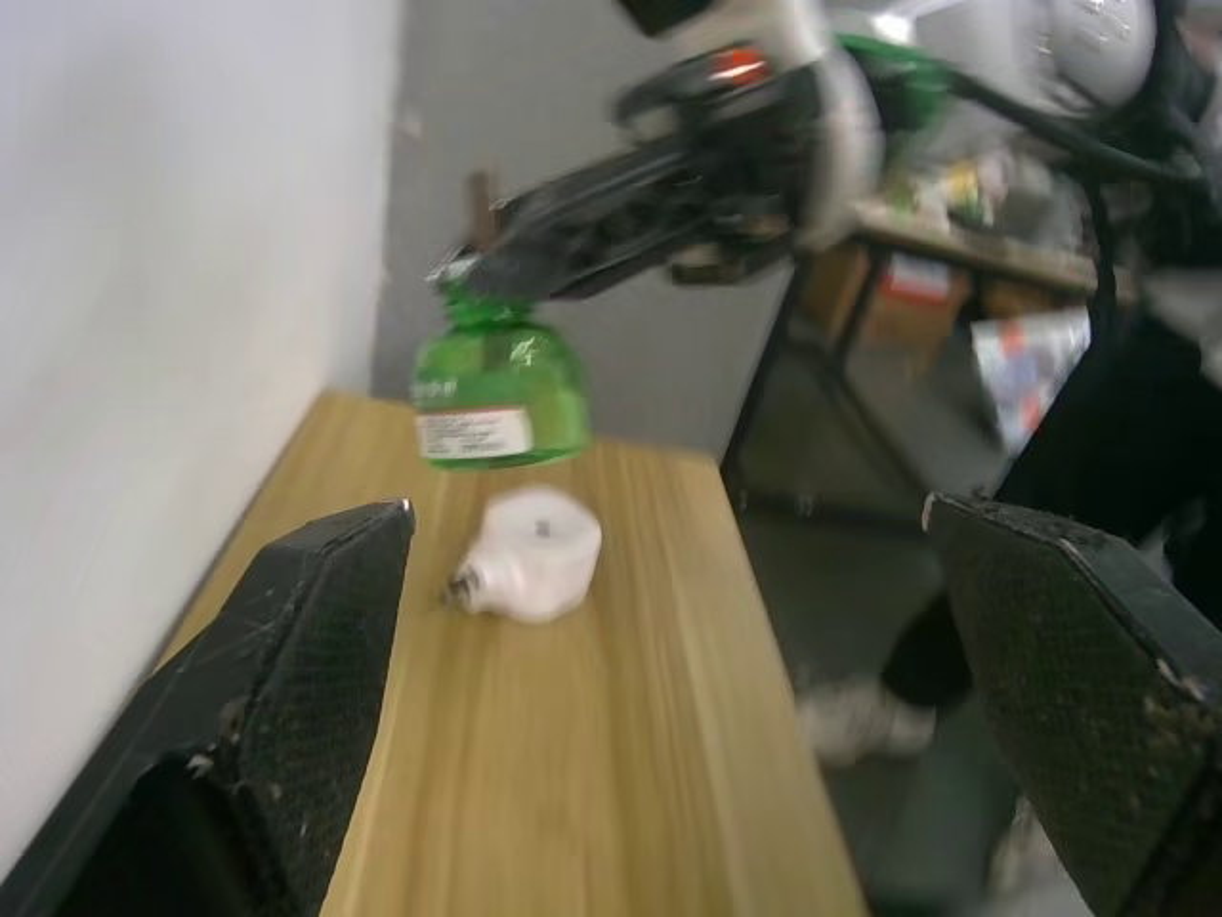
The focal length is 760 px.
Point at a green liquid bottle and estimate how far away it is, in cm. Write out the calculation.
Pixel: (499, 386)
Opposite edges: (490, 299), (506, 466)
Span in the image = sqrt((506 - 490)^2 + (466 - 299)^2) = 168 px
Physical span ≈ 4.5 cm
Depth = focal length * physical span / span in the image = 760 * 4.5 / 168 = 20.4 cm
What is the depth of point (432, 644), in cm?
35.1
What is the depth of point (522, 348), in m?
0.201
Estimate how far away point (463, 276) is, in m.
0.192
